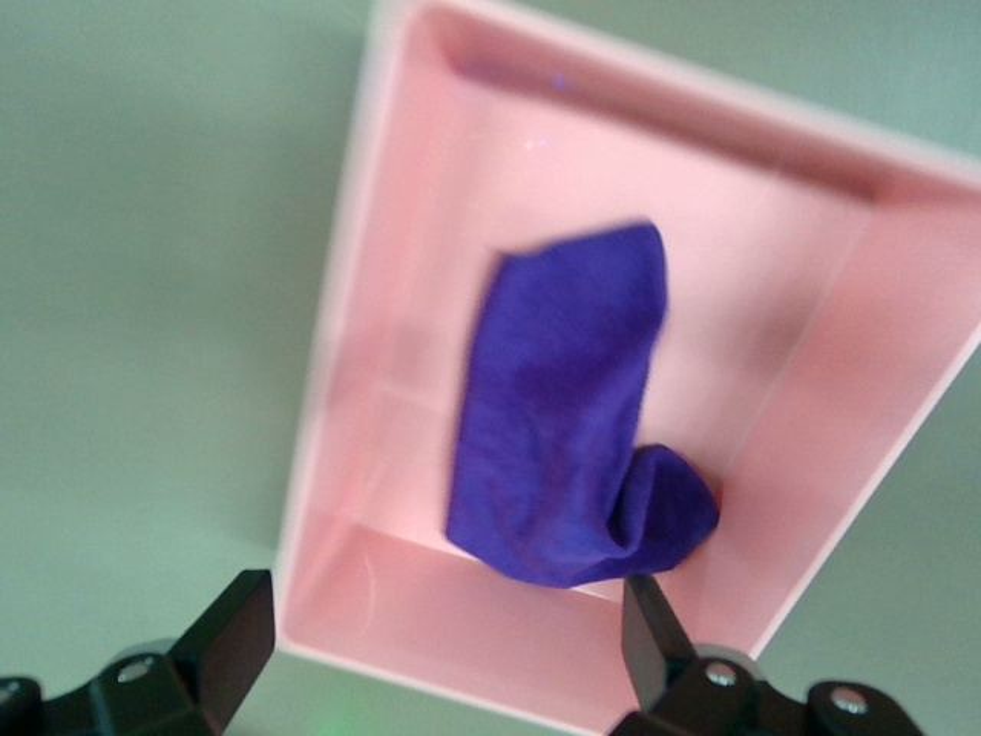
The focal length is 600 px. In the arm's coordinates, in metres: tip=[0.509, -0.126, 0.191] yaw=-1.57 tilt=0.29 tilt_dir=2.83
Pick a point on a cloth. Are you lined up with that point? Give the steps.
Cloth: pixel (567, 422)
Going straight down, the gripper lands at: (501, 349)
Offset right in the picture ≈ 0.038 m
Offset up in the picture ≈ -0.035 m
Picture right, in the arm's axes = (cos(yaw), sin(yaw)) = (cos(-1.57), sin(-1.57)) = (0.001, -1.000)
Picture up, in the arm's axes = (-sin(yaw), cos(yaw)) = (1.000, 0.001)
Move = offset right · picture right + offset up · picture up = 0.038 · (0.001, -1.000) + (-0.035) · (1.000, 0.001) = (-0.035, -0.038) m
New position = tip + move = (0.509, -0.126) + (-0.035, -0.038) = (0.474, -0.164) m
Distance to move = √((-0.035)² + (-0.038)²) = 0.052 m
Lined up (within 0.02 m)? 0.052 ≥ 0.02, so no
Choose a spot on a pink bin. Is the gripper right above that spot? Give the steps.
Pink bin: pixel (360, 322)
Going straight down, the gripper lands at: (501, 349)
Offset right in the picture ≈ -0.061 m
Offset up in the picture ≈ 0.033 m
Picture right, in the arm's axes = (cos(yaw), sin(yaw)) = (cos(-1.57), sin(-1.57)) = (0.001, -1.000)
Picture up, in the arm's axes = (-sin(yaw), cos(yaw)) = (1.000, 0.001)
Move = offset right · picture right + offset up · picture up = -0.061 · (0.001, -1.000) + 0.033 · (1.000, 0.001) = (0.033, 0.061) m
New position = tip + move = (0.509, -0.126) + (0.033, 0.061) = (0.542, -0.065) m
Distance to move = √(0.033² + 0.061²) = 0.069 m
Lined up (within 0.02 m)? 0.069 ≥ 0.02, so no
